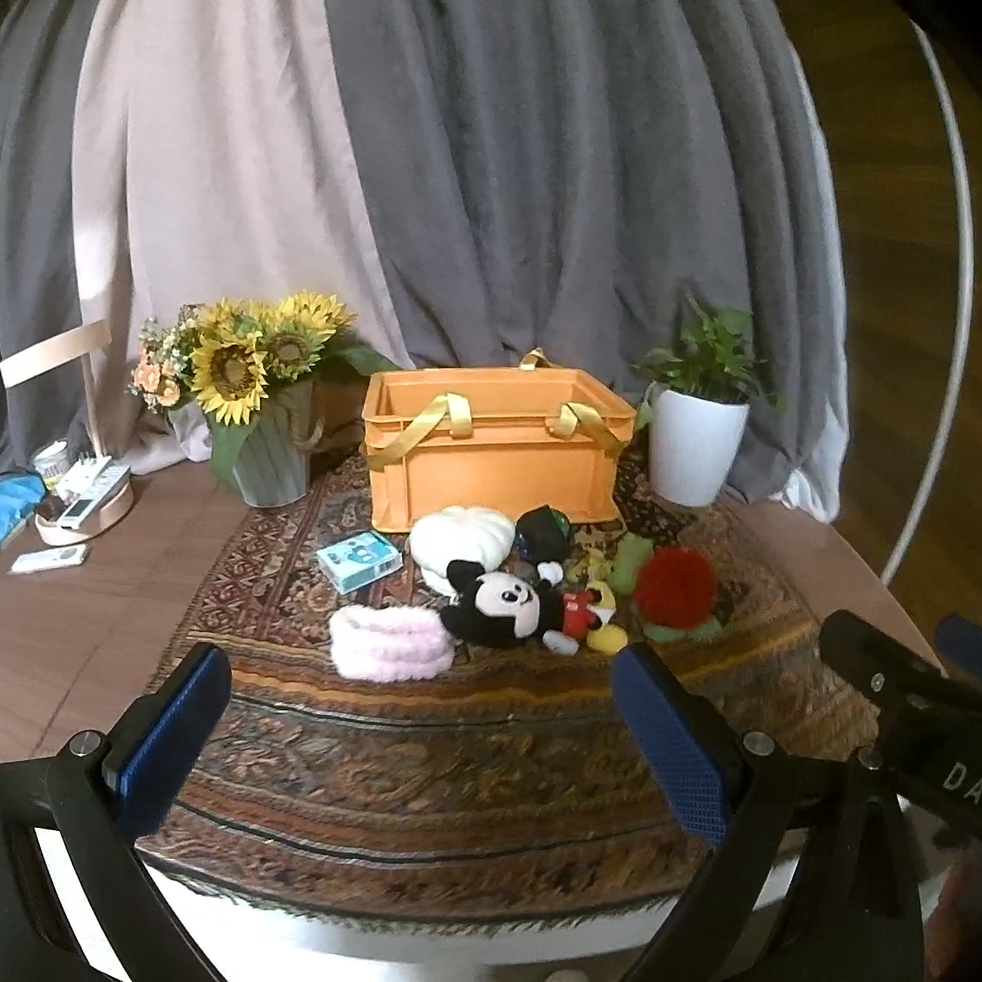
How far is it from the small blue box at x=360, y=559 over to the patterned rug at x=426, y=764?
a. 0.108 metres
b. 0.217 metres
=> b
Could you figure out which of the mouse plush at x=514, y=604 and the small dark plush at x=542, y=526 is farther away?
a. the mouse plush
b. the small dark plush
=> b
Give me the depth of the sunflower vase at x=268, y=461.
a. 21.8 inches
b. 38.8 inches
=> a
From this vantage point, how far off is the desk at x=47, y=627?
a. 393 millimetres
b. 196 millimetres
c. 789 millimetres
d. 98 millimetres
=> a
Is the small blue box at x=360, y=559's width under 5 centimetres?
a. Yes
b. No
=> b
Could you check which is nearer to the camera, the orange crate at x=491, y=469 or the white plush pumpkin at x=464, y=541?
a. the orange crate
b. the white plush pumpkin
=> b
